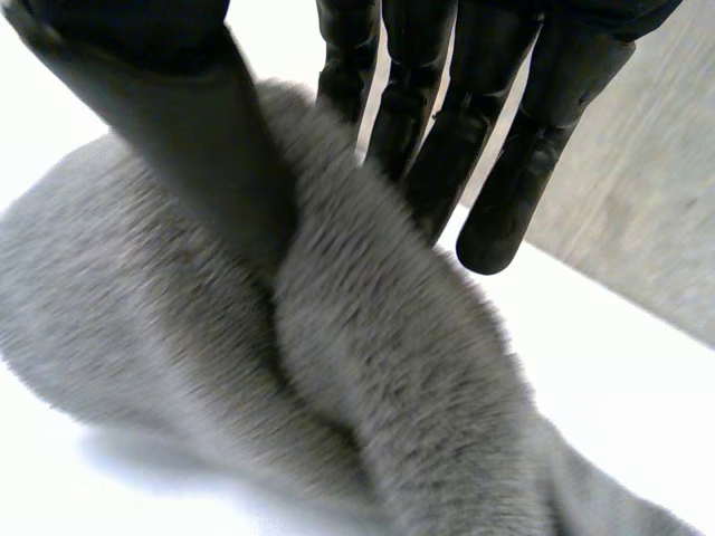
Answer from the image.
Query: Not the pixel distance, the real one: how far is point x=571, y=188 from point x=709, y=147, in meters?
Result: 0.164 m
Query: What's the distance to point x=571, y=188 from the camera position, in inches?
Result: 25.4 in
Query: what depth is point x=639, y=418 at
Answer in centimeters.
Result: 42.3 cm
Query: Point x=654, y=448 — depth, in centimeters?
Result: 39.7 cm
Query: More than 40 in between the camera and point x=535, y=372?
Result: no
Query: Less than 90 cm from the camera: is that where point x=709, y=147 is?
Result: yes
